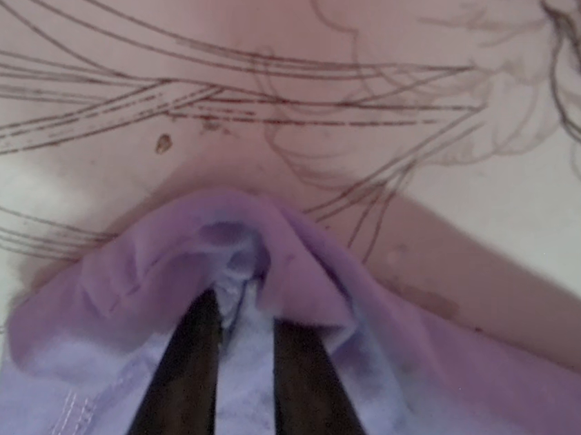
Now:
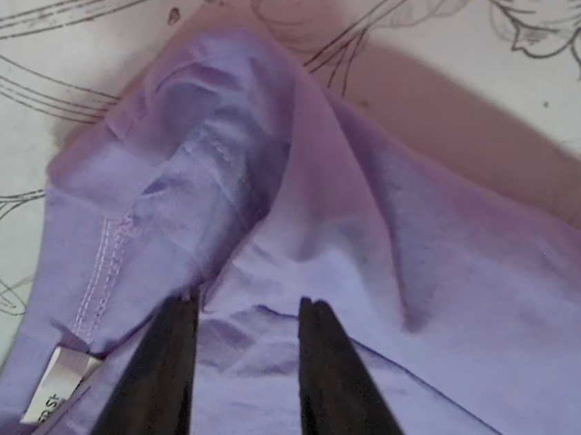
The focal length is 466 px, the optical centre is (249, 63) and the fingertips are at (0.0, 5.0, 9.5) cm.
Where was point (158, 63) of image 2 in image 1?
[151, 215]
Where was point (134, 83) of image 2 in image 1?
[116, 229]
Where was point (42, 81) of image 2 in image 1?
out of view
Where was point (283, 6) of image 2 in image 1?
[307, 137]
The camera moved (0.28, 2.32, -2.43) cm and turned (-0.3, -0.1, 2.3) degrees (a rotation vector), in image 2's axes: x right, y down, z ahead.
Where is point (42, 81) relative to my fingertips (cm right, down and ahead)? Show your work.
Match in image 1: out of view, so can't triangulate
Estimated depth: about 11.1 cm
Right of the camera = (x - centre x) * depth / focal length = (42 - 249) * 11.1 / 466 = -4.9 cm
Down from the camera = (y - centre y) * depth / focal length = (81 - 63) * 11.1 / 466 = 0.4 cm
From the fingertips = (right, down, depth) - fingertips = (-4.9, 0.4, 11.1) - (0.0, 5.0, 9.5) = (-4.9, -4.6, 1.6) cm
Is that point where the fingertips would close? no
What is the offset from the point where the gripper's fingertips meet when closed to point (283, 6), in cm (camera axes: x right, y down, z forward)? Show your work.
Match in image 1: (307, 137)
Lens distortion: small
Corrected for the turn = (307, 137) rotated by (0.3, 0.1, -2.3) degrees = (311, 132)
Disparity in y = 132 - 6 = 126 px
Pixels from centre = 132 - 63 = 69 px
Depth = (focal length * move down - pixels from centre * move ahead) / disparity = (466 * 2.32 - 69 * (-2.43)) / 126 = (1081.12 - (-167.67)) / 126 = 1248.79 / 126 = 9.9 cm
Right of the camera = (x - centre x) * depth / focal length = (283 - 249) * 9.9 / 466 = 0.7 cm
Down from the camera = (y - centre y) * depth / focal length = (6 - 63) * 9.9 / 466 = -1.2 cm
From the fingertips = (right, down, depth) - fingertips = (0.7, -1.2, 9.9) - (0.0, 5.0, 9.5) = (0.7, -6.2, 0.4) cm
Is that point where the fingertips would close? no
